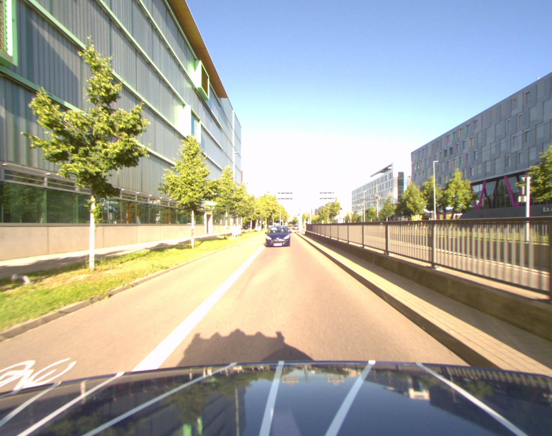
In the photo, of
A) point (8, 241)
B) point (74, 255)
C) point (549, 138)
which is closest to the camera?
point (8, 241)

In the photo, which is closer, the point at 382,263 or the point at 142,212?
the point at 382,263

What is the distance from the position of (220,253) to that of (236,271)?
6802mm

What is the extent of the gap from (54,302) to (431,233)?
314 inches

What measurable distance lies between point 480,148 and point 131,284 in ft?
260

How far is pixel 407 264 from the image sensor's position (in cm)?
640

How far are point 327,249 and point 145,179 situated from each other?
15.2 meters

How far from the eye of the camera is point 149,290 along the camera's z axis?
716 cm

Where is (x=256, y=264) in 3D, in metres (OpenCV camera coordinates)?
(-0.84, 1.96, 11.13)

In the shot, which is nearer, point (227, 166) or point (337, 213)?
point (227, 166)

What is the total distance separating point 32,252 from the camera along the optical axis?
11675mm

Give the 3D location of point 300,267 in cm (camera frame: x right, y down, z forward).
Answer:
(93, 192, 1028)

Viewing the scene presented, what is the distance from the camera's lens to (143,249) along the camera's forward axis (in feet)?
55.1

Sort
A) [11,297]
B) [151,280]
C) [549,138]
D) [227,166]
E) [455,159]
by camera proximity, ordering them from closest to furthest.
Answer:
1. [11,297]
2. [151,280]
3. [227,166]
4. [549,138]
5. [455,159]

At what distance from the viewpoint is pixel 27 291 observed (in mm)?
6703

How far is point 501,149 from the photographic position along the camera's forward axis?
57305 mm

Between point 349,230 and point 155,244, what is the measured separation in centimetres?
1464

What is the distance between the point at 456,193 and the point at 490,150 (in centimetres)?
1582

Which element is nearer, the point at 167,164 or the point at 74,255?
the point at 74,255

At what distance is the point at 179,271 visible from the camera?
1017 centimetres

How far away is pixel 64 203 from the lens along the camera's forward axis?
1884 centimetres

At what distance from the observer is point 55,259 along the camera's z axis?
11839 mm

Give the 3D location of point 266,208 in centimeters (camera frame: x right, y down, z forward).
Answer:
(-249, -238, 6650)
